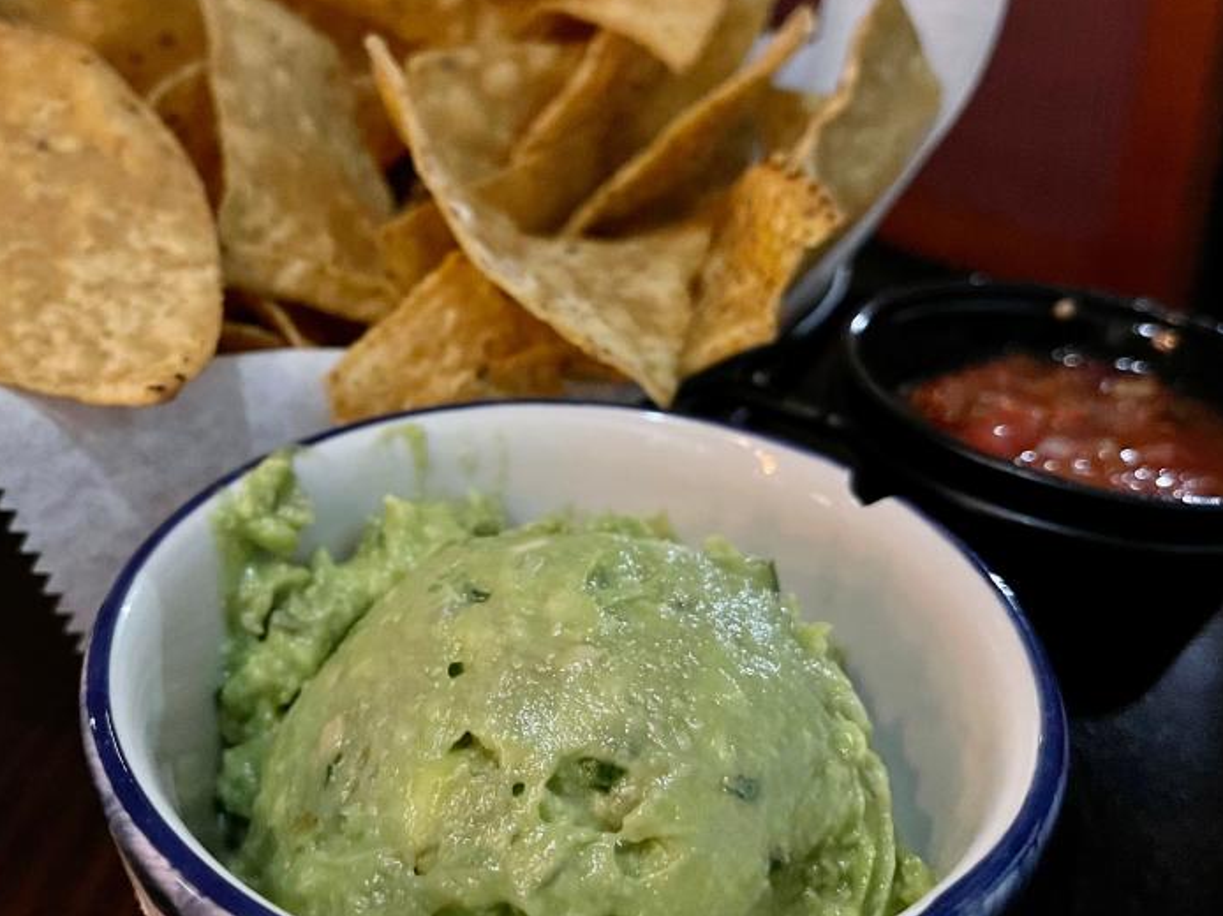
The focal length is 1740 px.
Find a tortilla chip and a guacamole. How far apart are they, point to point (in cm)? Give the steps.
Tortilla chip: at (6, 242), depth ≈ 26.7 cm
Guacamole: at (541, 747), depth ≈ 18.3 cm
Offset across the image ≈ 10.3 cm
Depth offset = 26.7 − 18.3 = 8.4 cm
Straight-line distance = √(offset across the image² + depth offset²) = √(10.3² + 8.4²) = 13.3 cm
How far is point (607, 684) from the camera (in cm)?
18.7
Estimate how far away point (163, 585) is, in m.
0.21
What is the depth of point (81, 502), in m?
0.25
